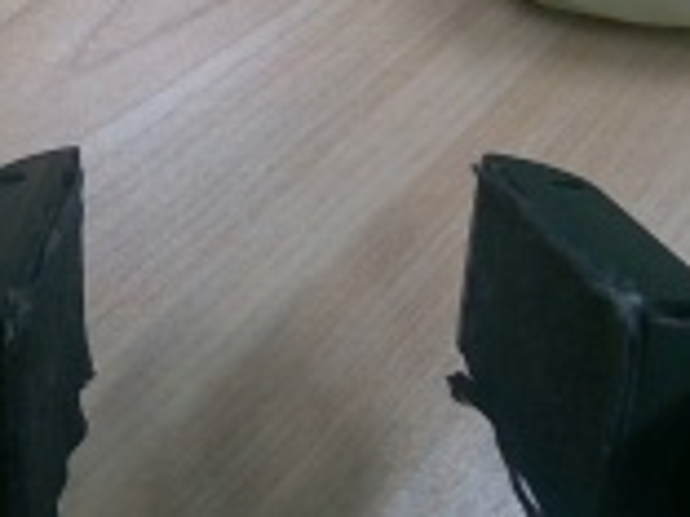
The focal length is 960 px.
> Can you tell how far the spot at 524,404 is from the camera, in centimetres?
9.2 cm
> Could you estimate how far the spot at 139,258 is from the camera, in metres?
0.125 m
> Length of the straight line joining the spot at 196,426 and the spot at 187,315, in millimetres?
15 mm
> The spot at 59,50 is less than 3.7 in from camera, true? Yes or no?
No
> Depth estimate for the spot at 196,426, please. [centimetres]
11.7 cm
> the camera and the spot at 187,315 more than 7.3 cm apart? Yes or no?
Yes
